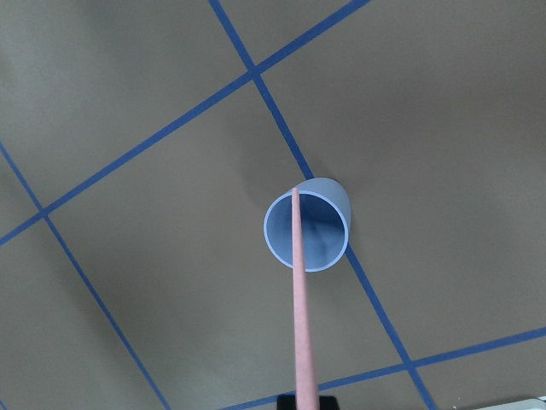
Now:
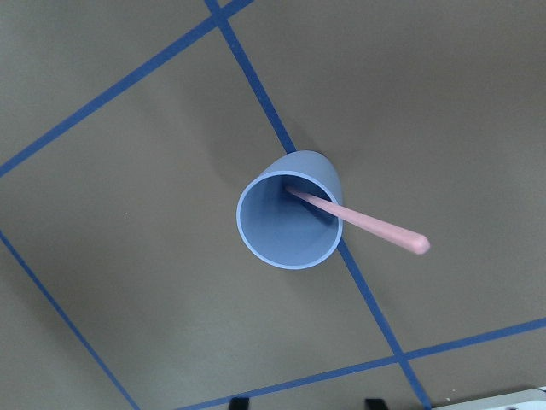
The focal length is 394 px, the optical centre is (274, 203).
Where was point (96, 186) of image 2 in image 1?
[148, 207]
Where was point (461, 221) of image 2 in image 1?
[457, 239]
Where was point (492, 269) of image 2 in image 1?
[487, 282]
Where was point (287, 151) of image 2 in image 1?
[306, 178]
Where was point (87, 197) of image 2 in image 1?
[140, 217]
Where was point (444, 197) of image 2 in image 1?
[441, 218]
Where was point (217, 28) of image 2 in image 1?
[251, 81]
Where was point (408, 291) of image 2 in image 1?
[413, 302]
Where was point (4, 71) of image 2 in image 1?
[82, 114]
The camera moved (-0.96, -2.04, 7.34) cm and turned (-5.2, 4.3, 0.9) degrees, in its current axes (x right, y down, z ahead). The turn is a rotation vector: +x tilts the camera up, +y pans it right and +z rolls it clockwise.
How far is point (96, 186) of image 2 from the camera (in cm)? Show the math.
Match in image 1: (148, 207)
Lens distortion: small
Corrected for the turn = (148, 207) rotated by (5.2, -4.3, -0.9) degrees = (114, 173)
Parallax in x = 114 − 96 = 18 px
Pixels from centre = 114 − 274 = -160 px
Depth = (focal length × move right − pixels from centre × move ahead) / parallax = (394 × (-0.96) − (-160) × 7.34) / 18 = (-378.24 − (-1174.4)) / 18 = 796.16 / 18 = 44.2 cm
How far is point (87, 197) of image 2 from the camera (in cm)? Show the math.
Match in image 1: (140, 217)
Lens distortion: small
Corrected for the turn = (140, 217) rotated by (5.2, -4.3, -0.9) degrees = (106, 183)
Parallax in x = 106 − 87 = 19 px
Pixels from centre = 106 − 274 = -168 px
Depth = (focal length × move right − pixels from centre × move ahead) / parallax = (394 × (-0.96) − (-168) × 7.34) / 19 = (-378.24 − (-1233.12)) / 19 = 854.88 / 19 = 45.0 cm
